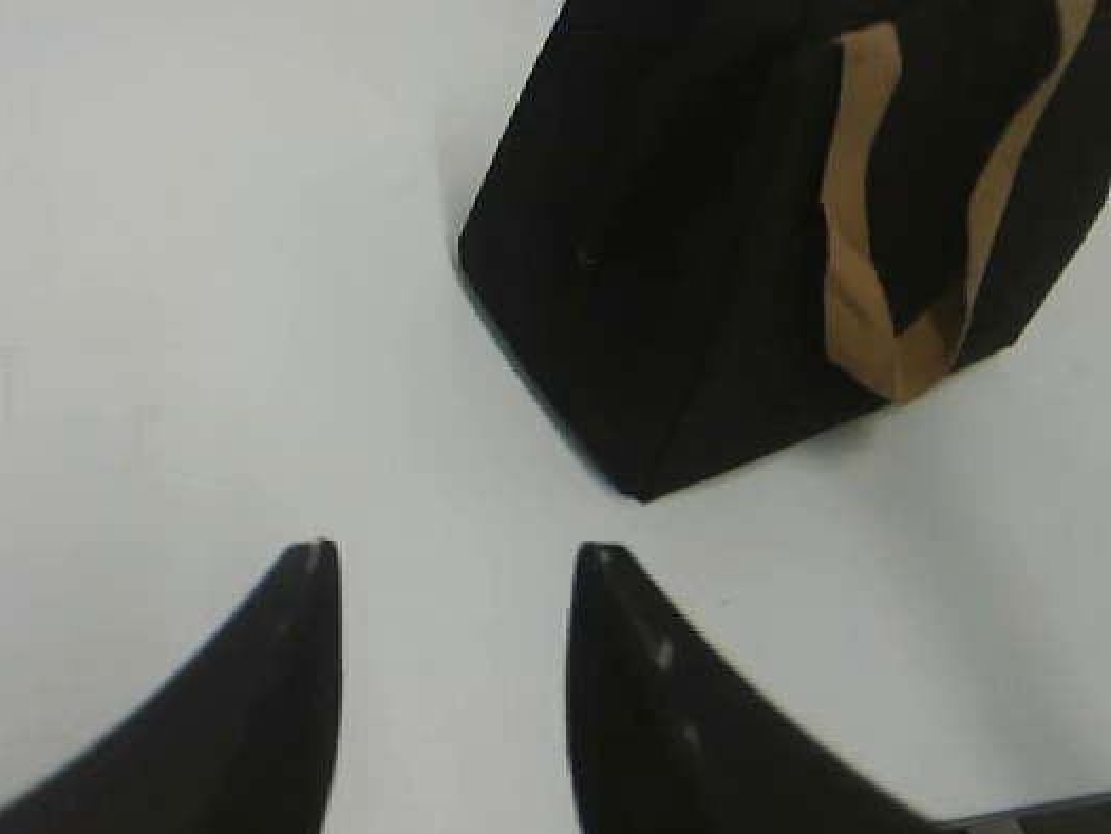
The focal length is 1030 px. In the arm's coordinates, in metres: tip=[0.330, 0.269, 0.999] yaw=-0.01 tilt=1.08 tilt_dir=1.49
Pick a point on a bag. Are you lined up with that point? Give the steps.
Bag: at (708, 224)
Where the gripper would land if lowered vertically: below the picture
Offset right in the picture ≈ 0.094 m
Offset up in the picture ≈ 0.190 m
Picture right, in the arm's axes = (cos(yaw), sin(yaw)) = (cos(-0.01), sin(-0.01)) = (1.000, -0.010)
Picture up, in the arm's axes = (-sin(yaw), cos(yaw)) = (0.010, 1.000)
Move = offset right · picture right + offset up · picture up = 0.094 · (1.000, -0.010) + 0.190 · (0.010, 1.000) = (0.096, 0.189) m
Target = tip + move = (0.330, 0.269) + (0.096, 0.189) = (0.426, 0.458) m
Length of the move = √(0.096² + 0.189²) = 0.212 m
Lined up (within 0.02 m)? 0.212 ≥ 0.02, so no
